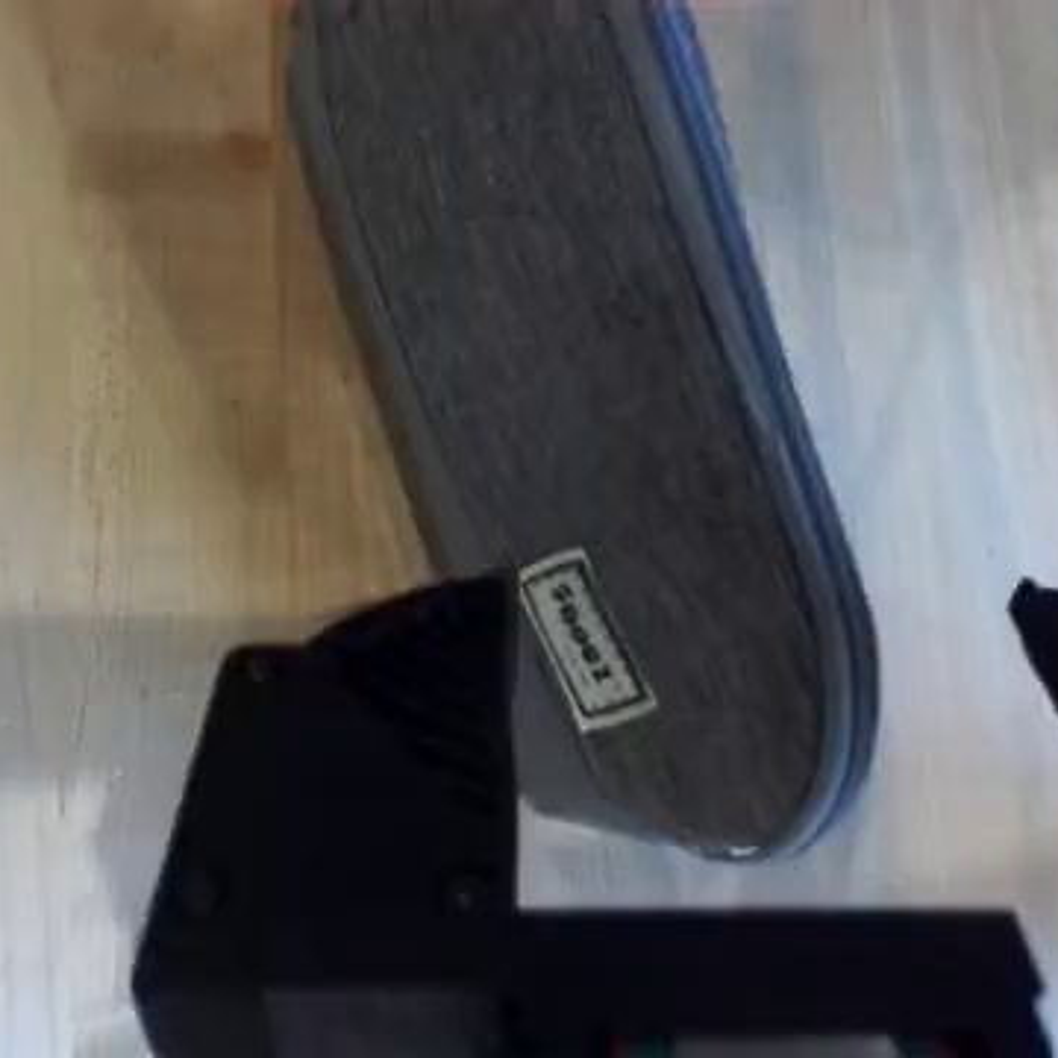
Operator: Depth of the small white label from the viewer? Round it. Write numbers in words.
Robot: Twenty-two centimetres
Operator: Along its longest axis, how long is the small white label? Round it. Write numbers in words.
Robot: Four centimetres
